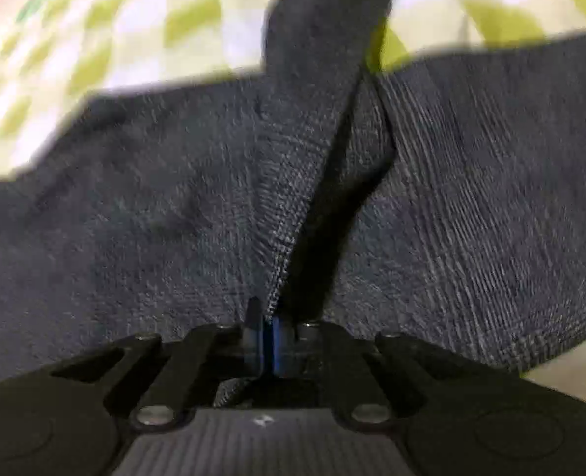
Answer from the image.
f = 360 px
More than 10 inches between the camera and the point at 184,294? Answer yes or no.
No.
Distance of the point at 447,115 from the lens?
The depth is 6.1 inches.
Which is nearer to us in this shot, the point at 515,125 or the pants near 302,194?
The pants near 302,194 is closest.
Is the point at 200,133 nearer to the point the photo was taken from than the point at 351,264? Answer yes or no.
No.
